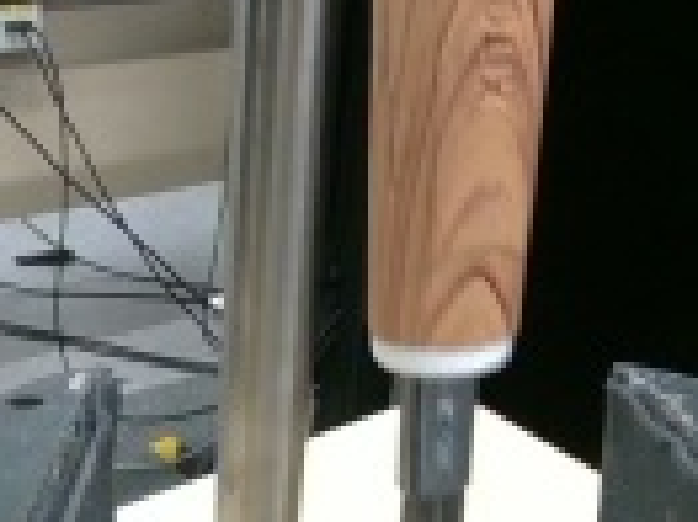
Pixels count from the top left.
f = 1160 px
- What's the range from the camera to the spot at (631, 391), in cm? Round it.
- 11 centimetres.
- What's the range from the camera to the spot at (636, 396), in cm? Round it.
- 10 centimetres.
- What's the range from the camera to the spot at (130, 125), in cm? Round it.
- 186 centimetres.
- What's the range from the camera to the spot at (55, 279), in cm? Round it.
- 235 centimetres.
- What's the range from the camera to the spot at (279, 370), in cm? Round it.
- 22 centimetres.
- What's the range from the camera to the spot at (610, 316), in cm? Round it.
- 140 centimetres.
